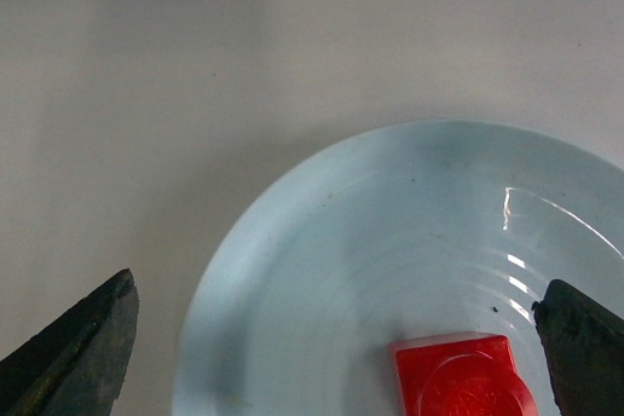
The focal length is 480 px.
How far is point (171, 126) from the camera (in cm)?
20.3
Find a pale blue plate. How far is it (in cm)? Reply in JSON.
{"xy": [415, 229], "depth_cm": 17.3}
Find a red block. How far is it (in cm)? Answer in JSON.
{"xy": [469, 409], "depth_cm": 10.8}
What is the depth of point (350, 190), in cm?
17.9
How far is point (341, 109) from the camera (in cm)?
19.5
